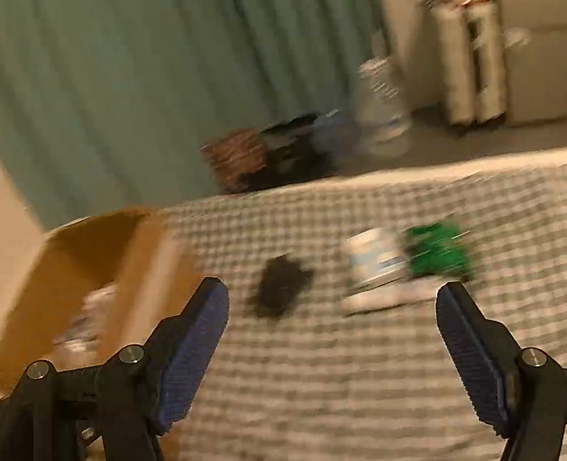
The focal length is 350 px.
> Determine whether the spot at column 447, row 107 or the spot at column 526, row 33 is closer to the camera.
spot at column 526, row 33
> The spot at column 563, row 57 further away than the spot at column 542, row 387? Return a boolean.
true
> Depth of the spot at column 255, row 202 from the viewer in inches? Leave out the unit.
21.6
